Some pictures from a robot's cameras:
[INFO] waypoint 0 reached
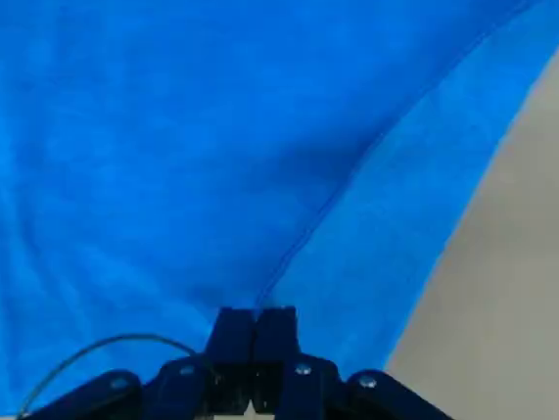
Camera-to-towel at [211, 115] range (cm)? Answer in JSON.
{"estimate_cm": 24.7}
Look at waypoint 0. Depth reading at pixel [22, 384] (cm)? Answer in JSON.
{"estimate_cm": 32.9}
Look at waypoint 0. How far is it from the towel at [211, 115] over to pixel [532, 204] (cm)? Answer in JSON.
{"estimate_cm": 21.8}
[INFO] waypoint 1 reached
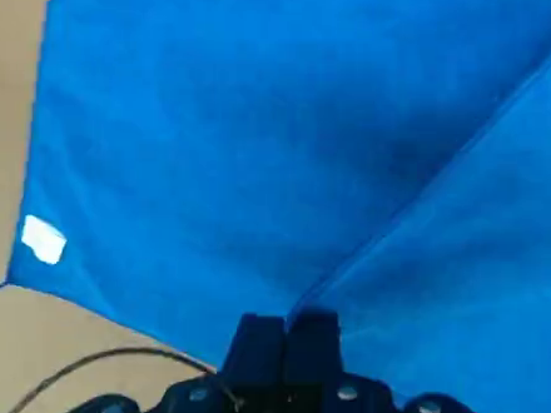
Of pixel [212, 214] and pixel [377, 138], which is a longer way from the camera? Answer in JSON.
{"estimate": "pixel [212, 214]"}
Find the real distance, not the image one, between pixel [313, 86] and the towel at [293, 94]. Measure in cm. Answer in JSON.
{"estimate_cm": 1.2}
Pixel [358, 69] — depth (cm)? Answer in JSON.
{"estimate_cm": 25.7}
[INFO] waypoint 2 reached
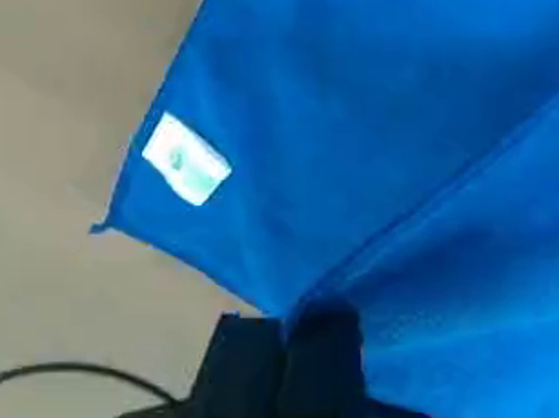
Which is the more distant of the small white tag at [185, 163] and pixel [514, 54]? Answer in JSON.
{"estimate": "small white tag at [185, 163]"}
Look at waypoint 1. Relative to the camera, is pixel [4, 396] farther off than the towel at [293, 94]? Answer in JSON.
{"estimate": true}
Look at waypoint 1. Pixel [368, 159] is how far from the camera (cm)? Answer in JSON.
{"estimate_cm": 27.2}
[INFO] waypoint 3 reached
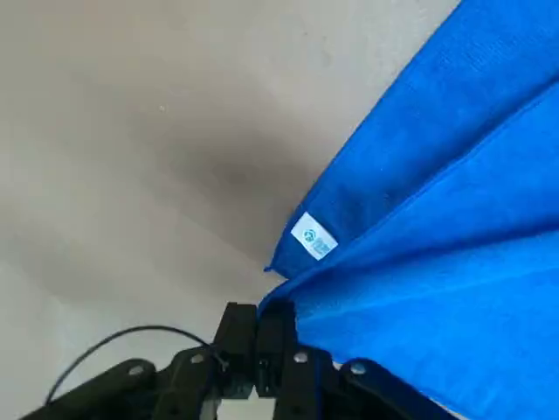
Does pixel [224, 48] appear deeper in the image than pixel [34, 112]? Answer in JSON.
{"estimate": false}
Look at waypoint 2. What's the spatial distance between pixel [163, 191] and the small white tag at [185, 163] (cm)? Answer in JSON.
{"estimate_cm": 1.7}
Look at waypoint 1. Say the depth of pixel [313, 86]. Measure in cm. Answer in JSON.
{"estimate_cm": 26.7}
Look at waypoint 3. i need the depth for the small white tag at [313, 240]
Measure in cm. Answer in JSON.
{"estimate_cm": 26.2}
